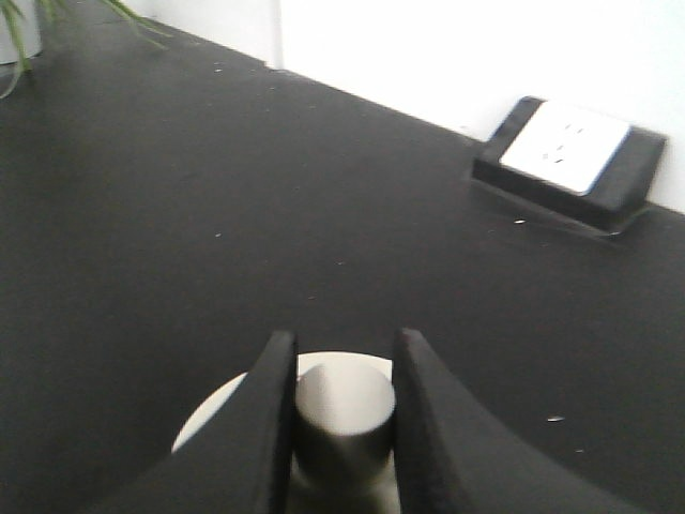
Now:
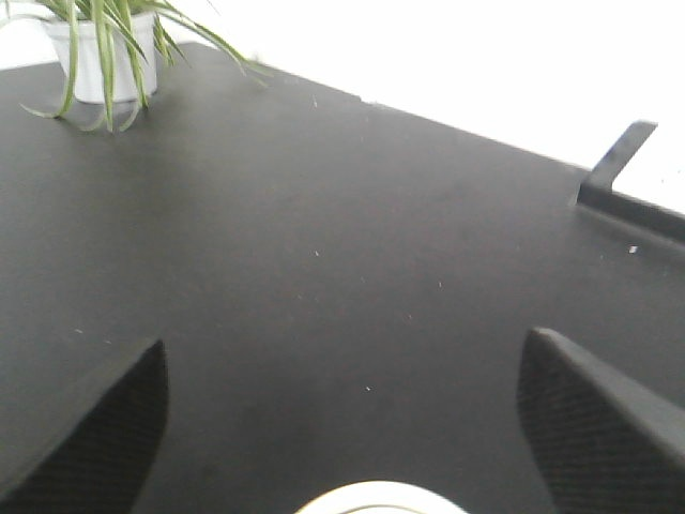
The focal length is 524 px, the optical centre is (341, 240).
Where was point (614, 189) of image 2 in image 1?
[504, 163]
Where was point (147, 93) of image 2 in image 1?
[29, 56]
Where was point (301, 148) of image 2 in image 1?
[202, 119]
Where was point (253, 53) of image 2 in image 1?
[149, 10]
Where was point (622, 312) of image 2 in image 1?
[505, 283]
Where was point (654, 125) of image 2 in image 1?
[542, 101]
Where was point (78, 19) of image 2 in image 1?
out of view
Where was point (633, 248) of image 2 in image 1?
[519, 222]
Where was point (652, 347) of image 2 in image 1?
[529, 316]
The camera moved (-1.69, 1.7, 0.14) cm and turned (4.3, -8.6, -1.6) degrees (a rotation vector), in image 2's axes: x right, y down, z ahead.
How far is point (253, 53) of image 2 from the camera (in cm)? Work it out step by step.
Match in image 1: (149, 10)
Lens distortion: small
With the camera's turn undone = (149, 10) rotated by (-4.3, 8.6, 1.6) degrees = (244, 60)
Parallax in x = 244 - 253 = -9 px, too small to triangulate
Estimated depth ≈ 121.1 cm
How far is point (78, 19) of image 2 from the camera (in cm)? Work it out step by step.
Match in image 1: out of view, so can't triangulate
Estimated depth ≈ 84.3 cm
